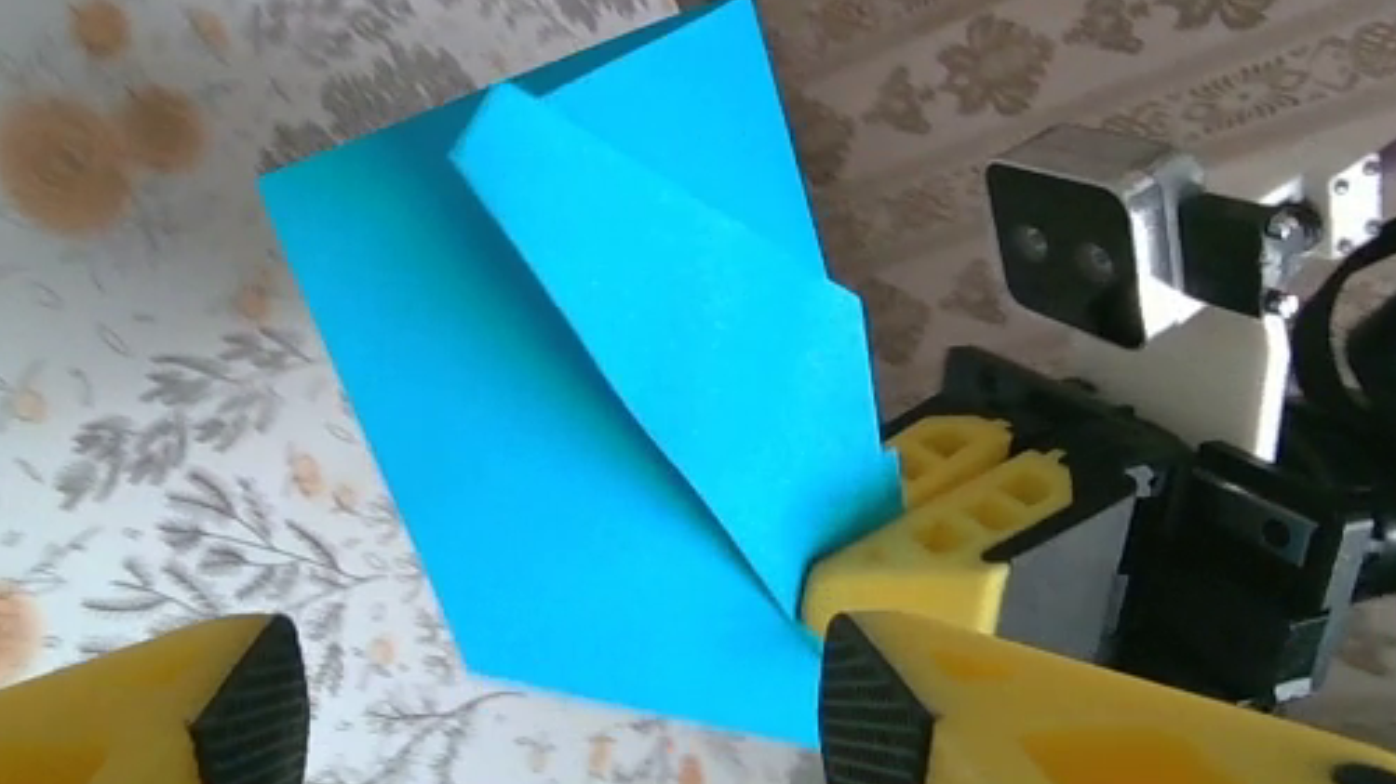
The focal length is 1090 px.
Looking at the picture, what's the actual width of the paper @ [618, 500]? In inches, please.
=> roughly 3.7 inches
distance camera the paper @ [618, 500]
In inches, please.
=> roughly 7.7 inches
